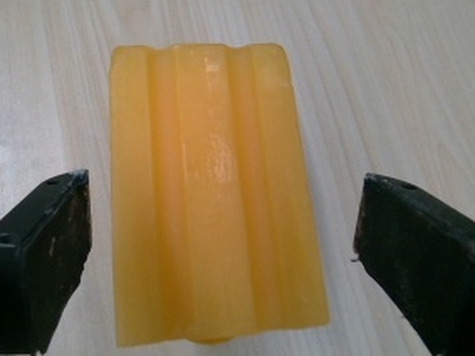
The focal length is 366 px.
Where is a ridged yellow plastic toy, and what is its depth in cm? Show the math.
Pixel: (214, 190)
Edges: (210, 44), (222, 341)
Apparent size = sqrt((222 - 210)^2 + (341 - 44)^2) = 297 px
Actual size ≈ 10.8 cm
Depth = focal length * actual size / apparent size = 366 * 10.8 / 297 = 13.3 cm
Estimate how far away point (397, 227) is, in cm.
8.2
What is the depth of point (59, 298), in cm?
7.7
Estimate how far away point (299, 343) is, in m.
0.200
